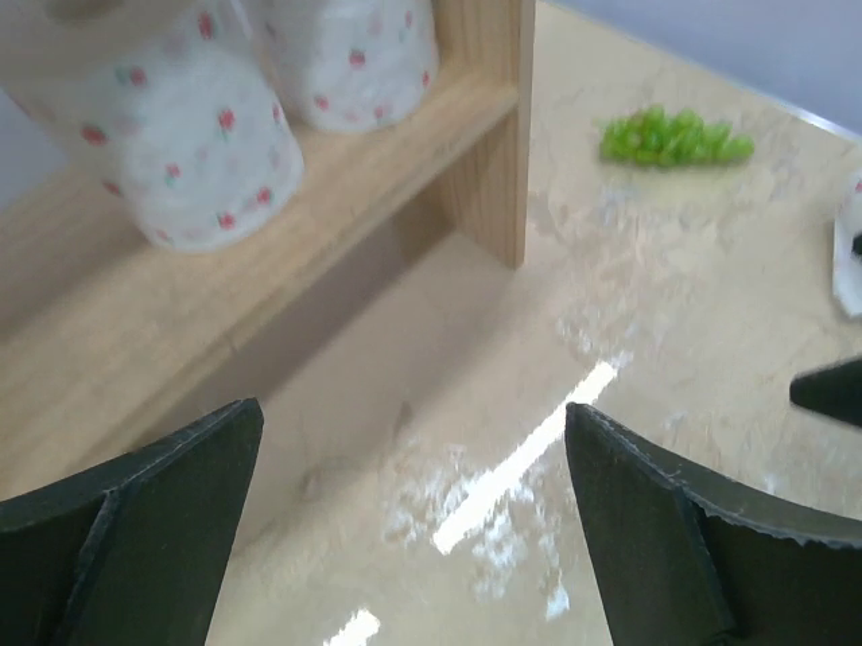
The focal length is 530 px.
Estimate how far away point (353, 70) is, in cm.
29.4
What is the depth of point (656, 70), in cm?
62.9
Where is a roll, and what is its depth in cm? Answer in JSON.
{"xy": [357, 61], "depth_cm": 28.9}
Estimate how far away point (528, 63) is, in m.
0.326
